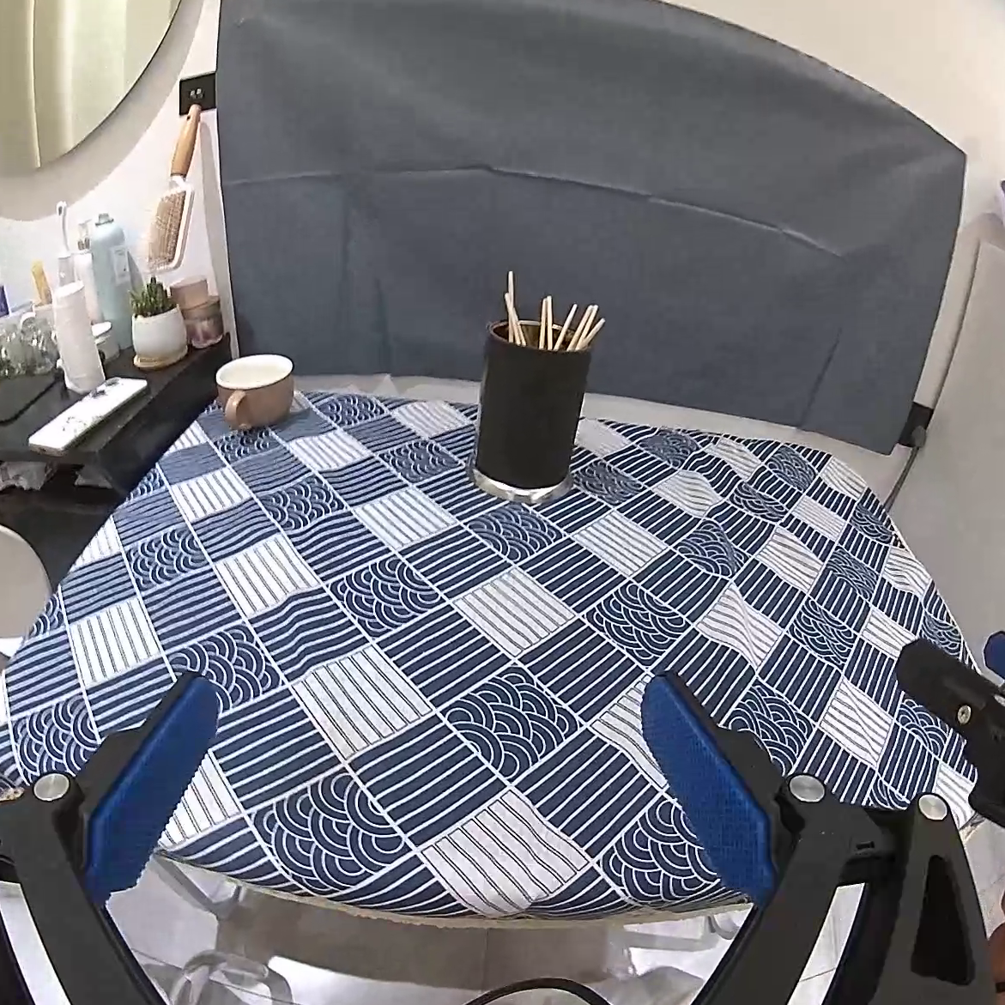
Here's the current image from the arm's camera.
- Does a 6 centimetres opening suffice to grasp the black holder located at column 532, row 408 across its width? Write 1 for yes and 0 for no.
= 0
- What's the distance to the black holder located at column 532, row 408 from the camera position in centimetres? Leave out the unit.
= 48.5
